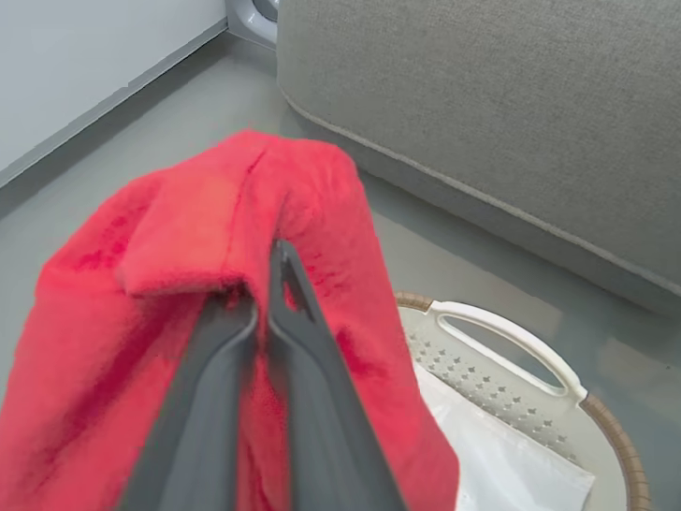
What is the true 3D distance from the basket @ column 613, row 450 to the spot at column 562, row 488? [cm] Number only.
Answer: 5.1
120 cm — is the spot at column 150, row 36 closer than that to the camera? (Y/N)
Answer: Y
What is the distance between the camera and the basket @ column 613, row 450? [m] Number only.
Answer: 0.343
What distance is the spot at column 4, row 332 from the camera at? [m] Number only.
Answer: 0.463
